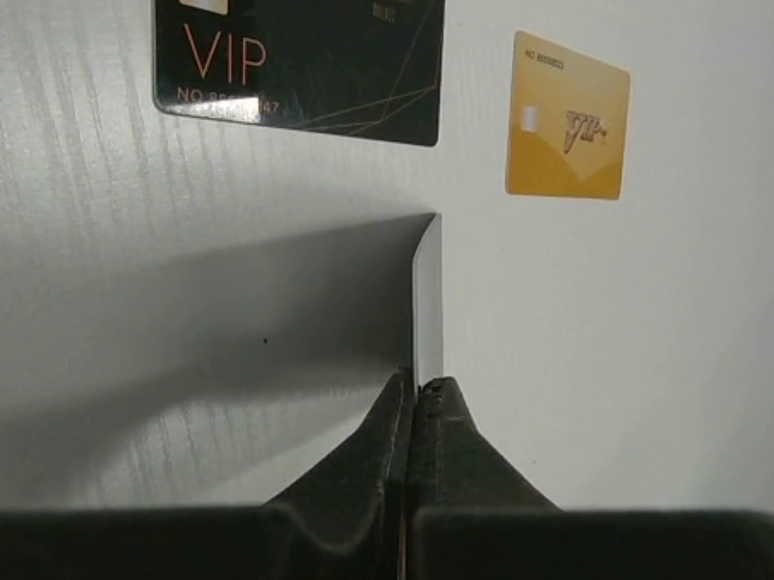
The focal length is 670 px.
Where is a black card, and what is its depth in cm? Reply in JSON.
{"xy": [302, 11], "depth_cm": 15.5}
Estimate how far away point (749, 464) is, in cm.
54.2
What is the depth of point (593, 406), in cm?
30.4
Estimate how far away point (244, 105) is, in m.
0.147
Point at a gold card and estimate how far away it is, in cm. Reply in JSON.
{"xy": [571, 100], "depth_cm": 25.1}
